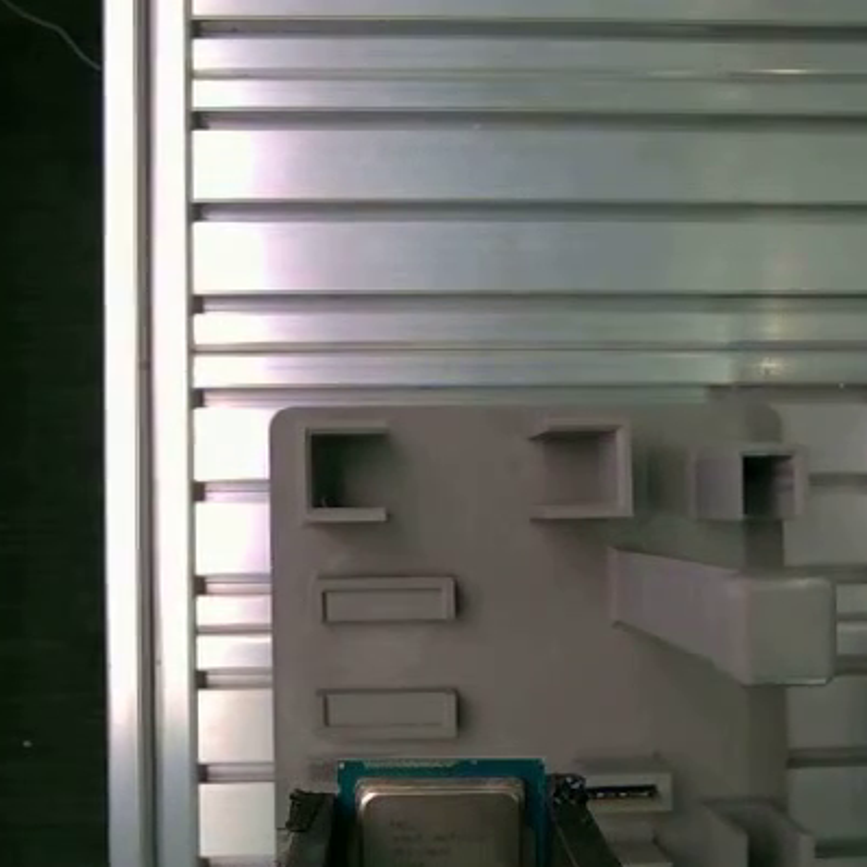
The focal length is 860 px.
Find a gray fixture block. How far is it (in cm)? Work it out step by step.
Location: (761, 626)
Endpoints: (714, 665), (728, 570)
Apparent span = sqrt((728 - 714)^2 + (665 - 570)^2) = 96 px
Real span: about 2.7 cm
Distance = focal length * real span / apparent span = 860 * 2.7 / 96 = 24.2 cm
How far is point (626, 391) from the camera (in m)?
0.373
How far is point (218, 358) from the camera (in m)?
0.368
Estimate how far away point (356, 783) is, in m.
0.152
